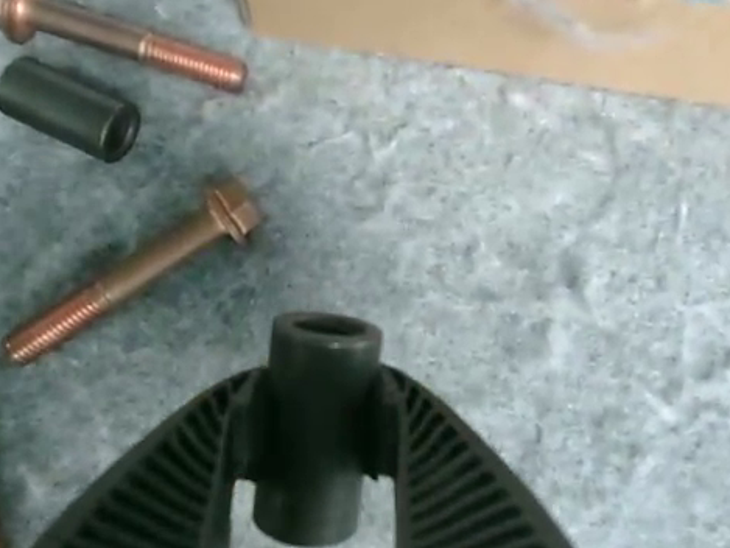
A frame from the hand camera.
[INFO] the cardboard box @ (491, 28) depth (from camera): 0.190 meters
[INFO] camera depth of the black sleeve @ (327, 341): 0.120 meters
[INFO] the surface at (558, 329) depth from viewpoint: 0.198 meters
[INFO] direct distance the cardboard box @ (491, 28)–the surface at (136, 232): 0.113 meters
